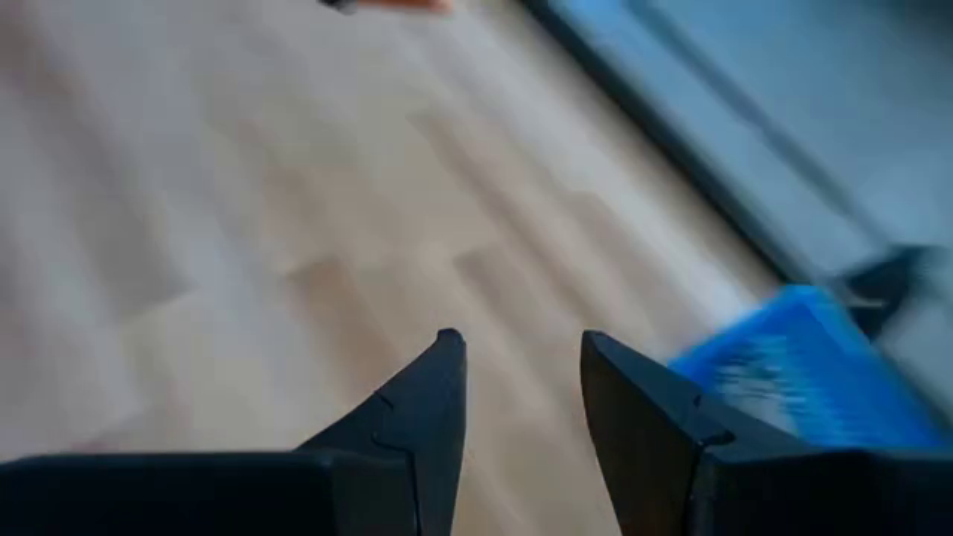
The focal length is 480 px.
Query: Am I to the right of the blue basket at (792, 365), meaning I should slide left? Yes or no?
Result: no
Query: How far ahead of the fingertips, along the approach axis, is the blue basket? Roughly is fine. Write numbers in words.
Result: one hundred fifty-five millimetres
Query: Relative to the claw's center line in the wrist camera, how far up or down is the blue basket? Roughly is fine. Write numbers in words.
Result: down: one hundred one millimetres
